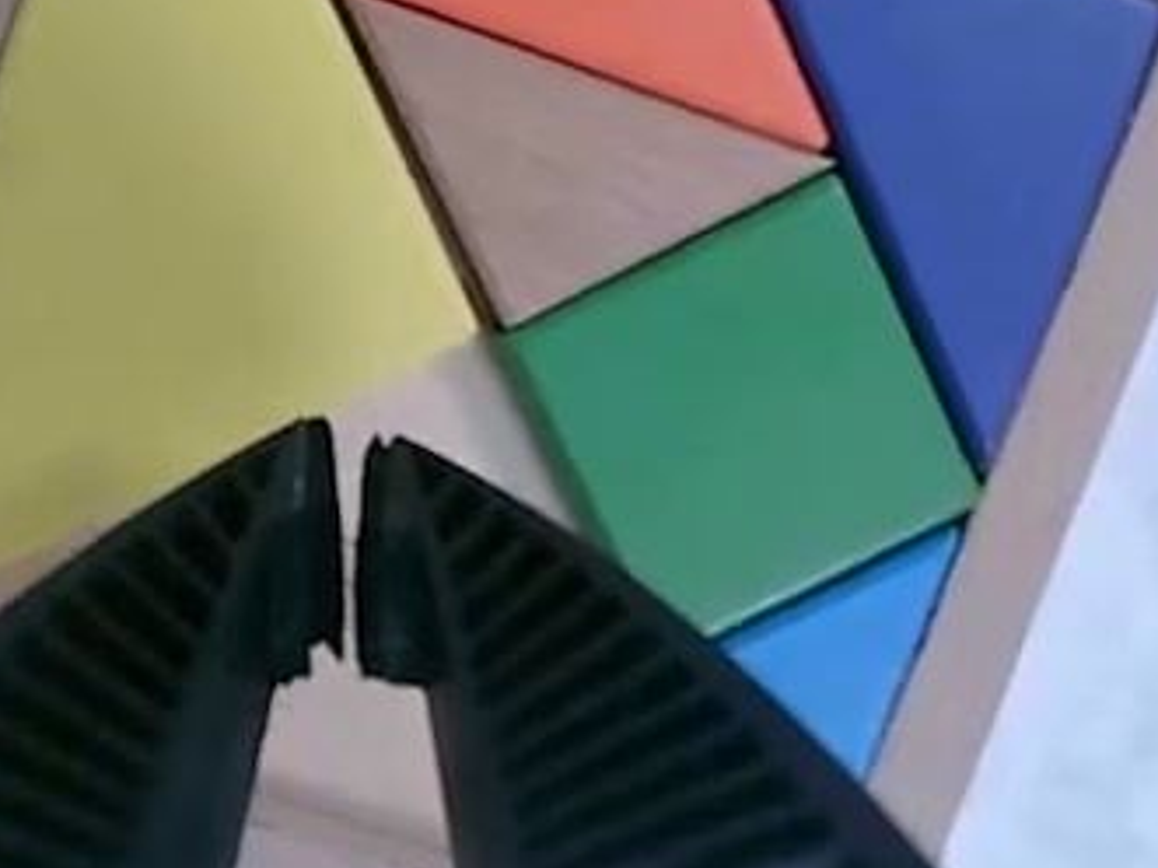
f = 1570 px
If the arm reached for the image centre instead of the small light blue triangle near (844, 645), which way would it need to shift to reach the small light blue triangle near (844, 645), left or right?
right

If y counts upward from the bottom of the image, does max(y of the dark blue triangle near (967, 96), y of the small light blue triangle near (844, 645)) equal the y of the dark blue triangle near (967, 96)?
yes

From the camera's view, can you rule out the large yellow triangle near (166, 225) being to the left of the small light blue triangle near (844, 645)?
no

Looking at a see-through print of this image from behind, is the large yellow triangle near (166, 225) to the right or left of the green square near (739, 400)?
right

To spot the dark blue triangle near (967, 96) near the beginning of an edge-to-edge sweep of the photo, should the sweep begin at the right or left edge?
right

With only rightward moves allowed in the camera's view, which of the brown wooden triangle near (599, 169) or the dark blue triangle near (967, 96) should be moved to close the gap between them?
the brown wooden triangle

